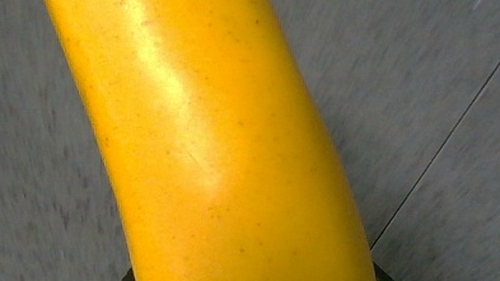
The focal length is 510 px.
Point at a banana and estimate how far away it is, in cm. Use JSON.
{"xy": [252, 266], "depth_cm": 6.6}
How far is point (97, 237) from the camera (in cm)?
21.9
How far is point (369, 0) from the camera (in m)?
0.274
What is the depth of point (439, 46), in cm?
25.8
